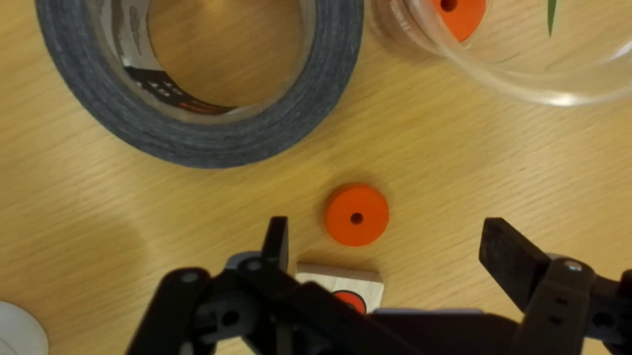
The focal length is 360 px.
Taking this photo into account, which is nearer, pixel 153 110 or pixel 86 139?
pixel 153 110

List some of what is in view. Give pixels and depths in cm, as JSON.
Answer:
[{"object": "orange token", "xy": [357, 215], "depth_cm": 20.9}]

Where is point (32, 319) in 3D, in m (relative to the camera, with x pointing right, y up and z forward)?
(-0.170, -0.084, 0.217)

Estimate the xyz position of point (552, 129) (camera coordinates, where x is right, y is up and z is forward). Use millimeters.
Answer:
(135, 29, 208)

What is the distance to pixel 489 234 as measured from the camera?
15.3cm

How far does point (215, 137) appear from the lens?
149mm

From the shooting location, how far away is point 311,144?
0.20m

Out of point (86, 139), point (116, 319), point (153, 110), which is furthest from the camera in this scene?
point (116, 319)

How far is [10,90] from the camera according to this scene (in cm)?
18.2

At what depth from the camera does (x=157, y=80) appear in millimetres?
166

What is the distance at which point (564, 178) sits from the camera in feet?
0.71

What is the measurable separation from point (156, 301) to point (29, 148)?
0.15m

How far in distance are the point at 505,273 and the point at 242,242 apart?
0.14 m

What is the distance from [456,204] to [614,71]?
111 mm

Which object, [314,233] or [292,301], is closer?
[292,301]

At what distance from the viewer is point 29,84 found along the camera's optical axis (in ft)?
0.60

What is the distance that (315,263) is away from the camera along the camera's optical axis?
221mm

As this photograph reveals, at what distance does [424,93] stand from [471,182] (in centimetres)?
6.0
